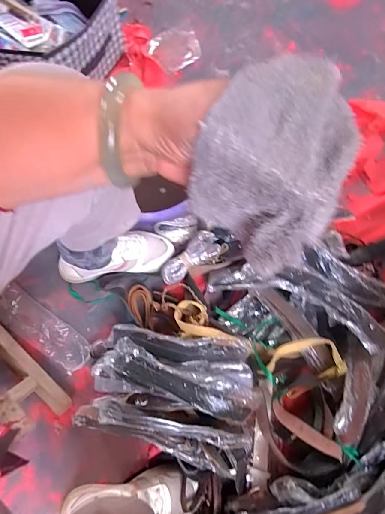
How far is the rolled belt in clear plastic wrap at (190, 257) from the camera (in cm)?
71.9
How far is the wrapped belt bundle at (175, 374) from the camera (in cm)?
60.0
